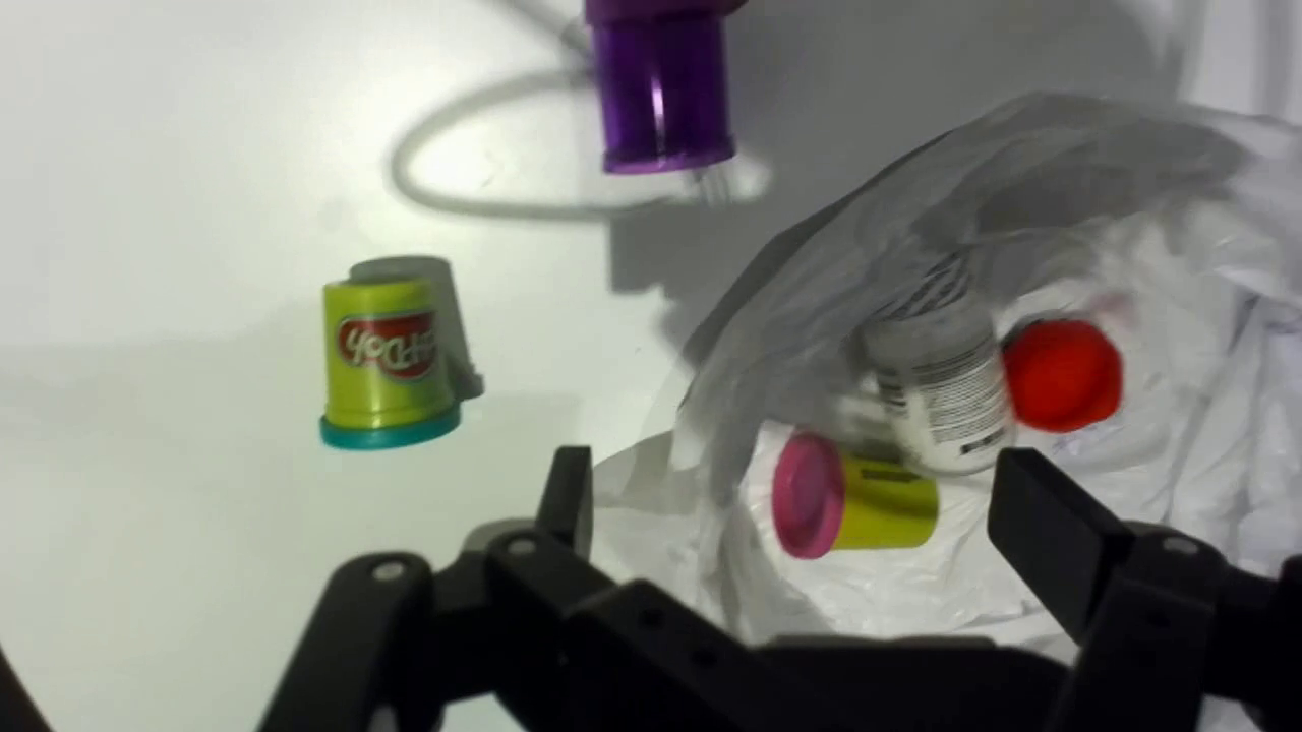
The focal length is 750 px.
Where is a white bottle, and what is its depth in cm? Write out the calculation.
Location: (929, 337)
Opposite edges: (878, 387), (1000, 353)
Span in the image = sqrt((1000 - 878)**2 + (387 - 353)**2) = 127 px
True span ~ 4.4 cm
Distance = focal length * true span / span in the image = 750 * 4.4 / 127 = 26.0 cm
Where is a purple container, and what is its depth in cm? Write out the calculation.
Location: (662, 69)
Opposite edges: (601, 98), (725, 88)
Span in the image = sqrt((725 - 601)**2 + (98 - 88)**2) = 124 px
True span ~ 4.1 cm
Distance = focal length * true span / span in the image = 750 * 4.1 / 124 = 24.8 cm
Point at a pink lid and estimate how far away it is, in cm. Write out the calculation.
Location: (807, 476)
Opposite edges: (805, 558), (811, 434)
Span in the image = sqrt((811 - 805)**2 + (558 - 434)**2) = 124 px
True span ~ 4.9 cm
Distance = focal length * true span / span in the image = 750 * 4.9 / 124 = 29.6 cm
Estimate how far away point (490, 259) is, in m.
0.290
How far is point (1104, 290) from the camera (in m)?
0.301
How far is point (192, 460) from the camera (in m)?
0.312
